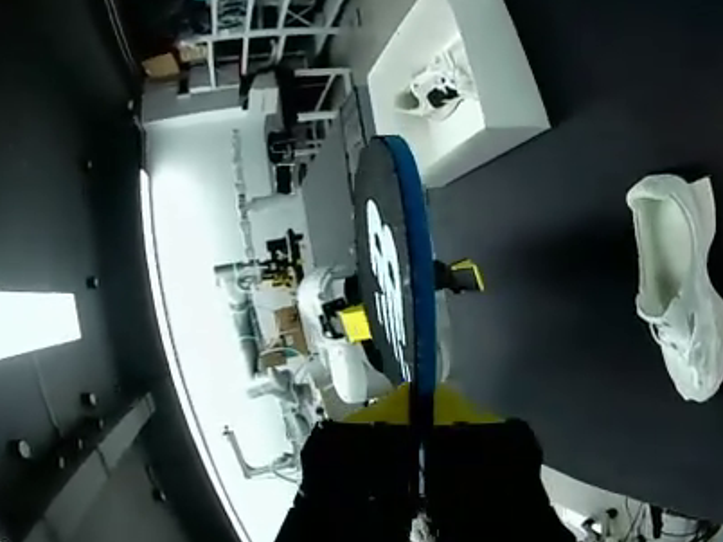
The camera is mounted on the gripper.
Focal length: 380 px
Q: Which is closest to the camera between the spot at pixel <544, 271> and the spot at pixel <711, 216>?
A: the spot at pixel <711, 216>
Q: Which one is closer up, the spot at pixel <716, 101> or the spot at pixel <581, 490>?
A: the spot at pixel <716, 101>
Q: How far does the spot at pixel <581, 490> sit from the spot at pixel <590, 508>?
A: approx. 132 millimetres
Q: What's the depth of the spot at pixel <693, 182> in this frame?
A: approx. 313 millimetres
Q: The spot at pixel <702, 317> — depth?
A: approx. 273 millimetres
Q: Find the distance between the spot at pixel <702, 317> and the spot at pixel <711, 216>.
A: approx. 123 millimetres
